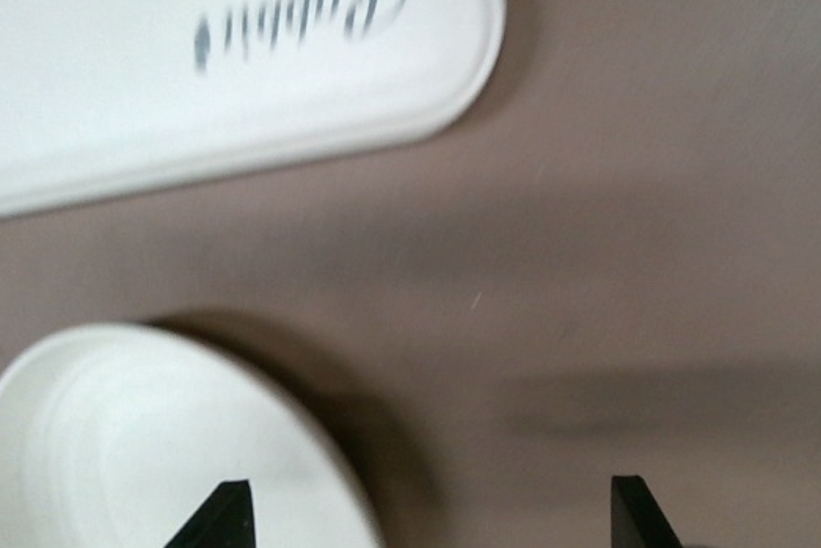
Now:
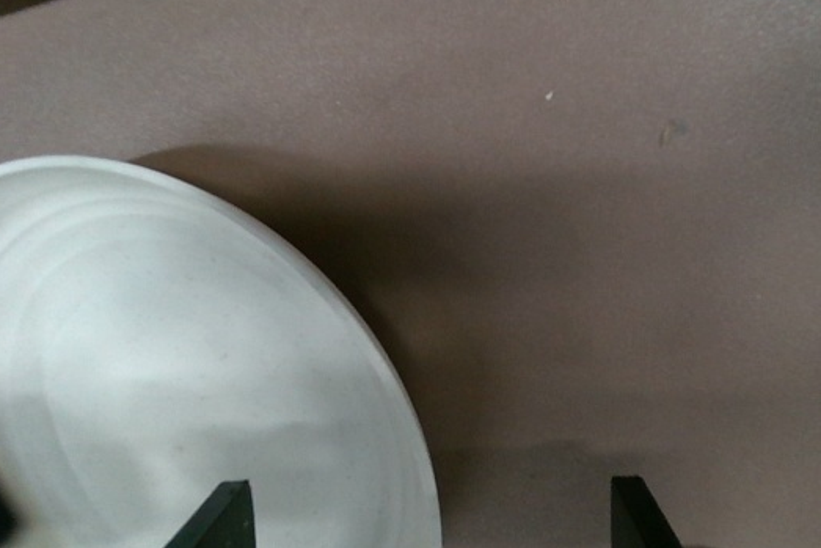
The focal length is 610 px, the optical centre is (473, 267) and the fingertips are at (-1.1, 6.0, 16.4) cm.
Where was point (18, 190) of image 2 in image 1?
[62, 354]
